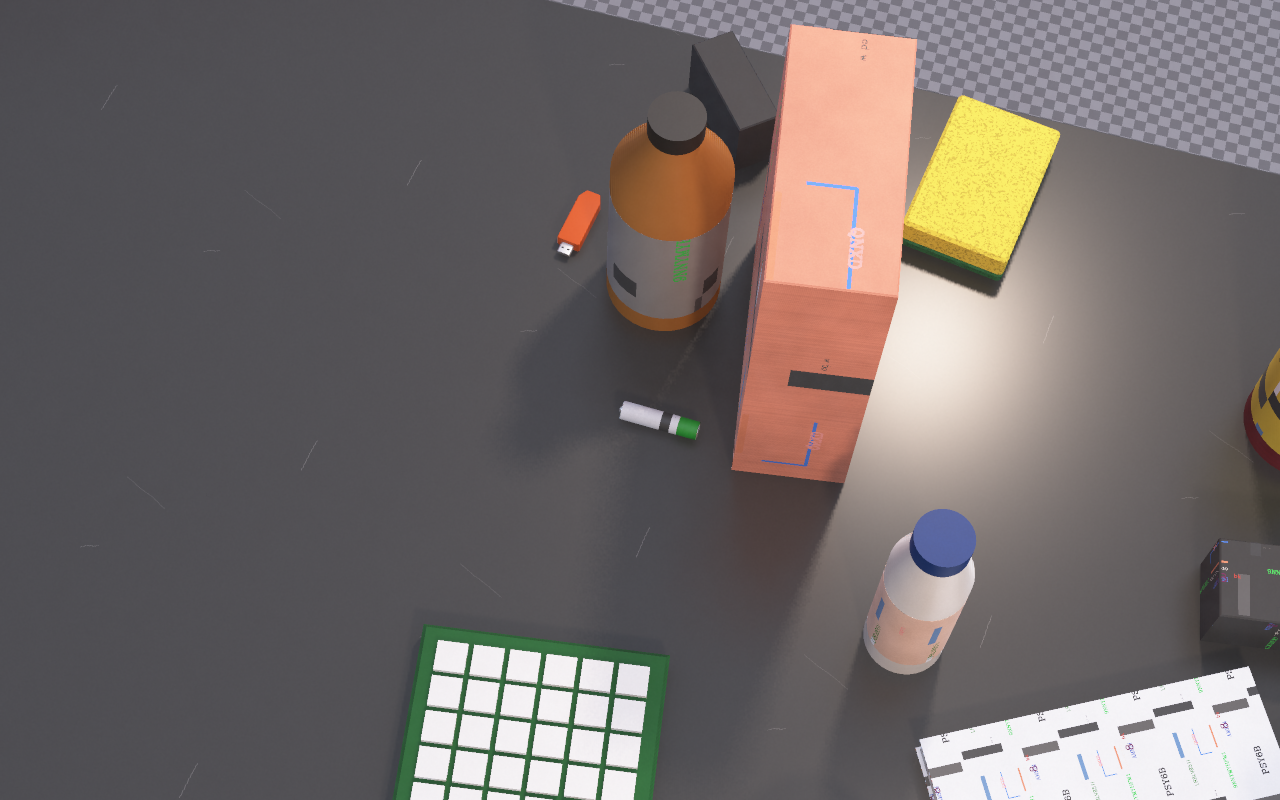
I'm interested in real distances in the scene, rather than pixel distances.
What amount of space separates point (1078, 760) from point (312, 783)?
39.2 cm

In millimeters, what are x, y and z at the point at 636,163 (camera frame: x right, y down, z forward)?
(-2, -122, 1099)

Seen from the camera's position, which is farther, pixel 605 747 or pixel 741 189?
pixel 741 189

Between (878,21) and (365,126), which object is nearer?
(365,126)

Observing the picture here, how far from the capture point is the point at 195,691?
1.110 metres

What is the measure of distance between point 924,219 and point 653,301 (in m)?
0.168

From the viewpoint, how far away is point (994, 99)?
7.183ft

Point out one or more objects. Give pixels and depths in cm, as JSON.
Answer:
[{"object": "plug", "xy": [578, 223], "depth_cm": 123.1}]

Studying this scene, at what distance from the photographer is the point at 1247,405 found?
3.920 feet

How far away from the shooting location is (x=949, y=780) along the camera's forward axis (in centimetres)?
108.6

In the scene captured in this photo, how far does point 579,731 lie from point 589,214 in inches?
12.29

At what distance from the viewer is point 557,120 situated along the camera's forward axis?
1272 millimetres

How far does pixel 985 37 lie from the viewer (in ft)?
7.294

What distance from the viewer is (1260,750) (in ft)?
3.602

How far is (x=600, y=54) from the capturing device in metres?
1.294

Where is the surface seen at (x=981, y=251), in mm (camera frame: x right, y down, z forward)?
(194, -84, 1214)

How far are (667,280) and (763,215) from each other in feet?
0.213

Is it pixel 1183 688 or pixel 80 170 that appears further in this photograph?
pixel 80 170
